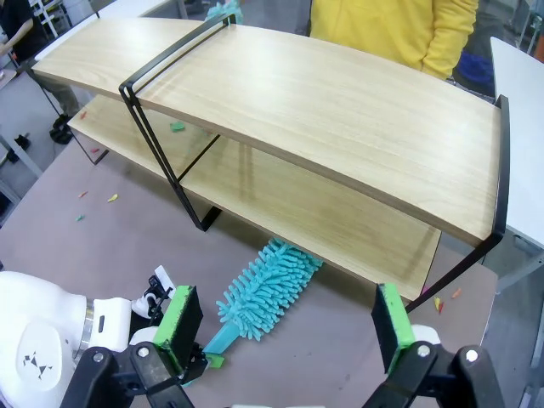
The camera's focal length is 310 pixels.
Query: what is distance between the point at [52, 262] and the point at [201, 42]
Measure in cm.
Result: Around 65.0 cm.
Query: Estimate the distance that separates the point at [388, 325] and the point at [491, 30]. Measure in cm.
Result: Around 255.3 cm.
Query: I want to know how far the point at [52, 262] is from the camera. Measure in cm.
Result: Around 65.6 cm.
Query: For this photo, is the point at [135, 53] or the point at [2, 152] closer to the camera?
Result: The point at [135, 53].
Query: Give me the direct distance from the point at [107, 231] to the point at [135, 53]. Measure in cm.
Result: Around 45.5 cm.
Query: Range to the point at [491, 30] (cm)?
Result: Around 153.6 cm.
